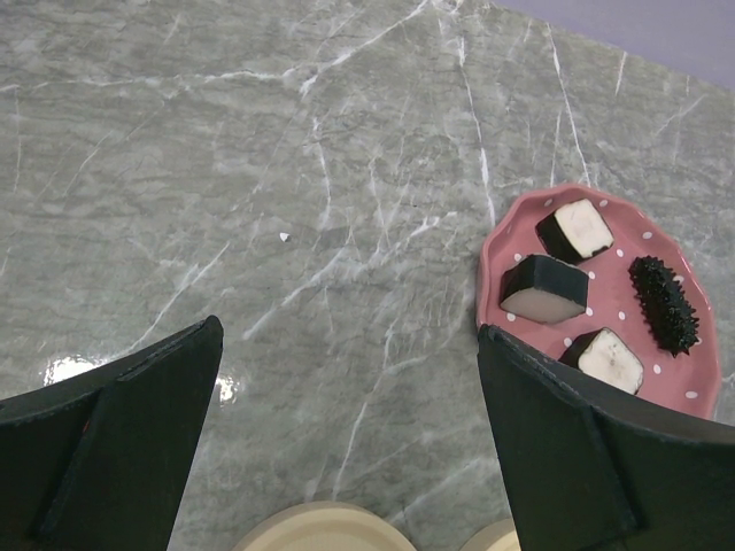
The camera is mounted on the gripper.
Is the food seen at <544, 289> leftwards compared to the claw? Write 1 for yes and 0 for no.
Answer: 0
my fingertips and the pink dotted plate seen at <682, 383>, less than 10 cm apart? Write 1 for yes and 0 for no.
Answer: 0
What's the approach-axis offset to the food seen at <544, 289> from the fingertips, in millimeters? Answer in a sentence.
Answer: The axial distance from the jaws to the food seen at <544, 289> is 80 mm.
